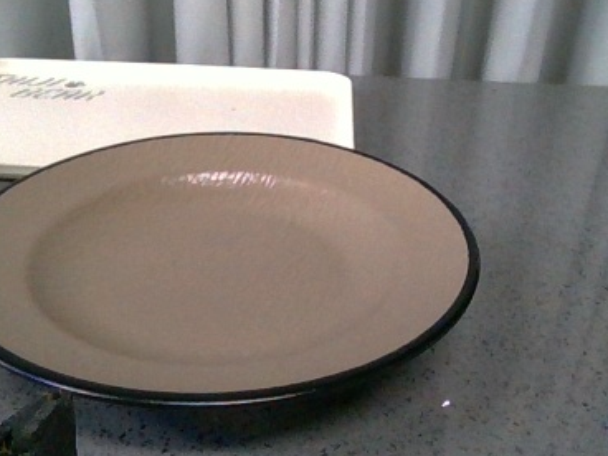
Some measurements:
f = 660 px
Measured along the approach axis, the fingertips are short of the wide shallow plate at pixel (x=200, y=270) by 0.204 m.
In this image, the wide shallow plate at pixel (x=200, y=270) sits on the gripper's left.
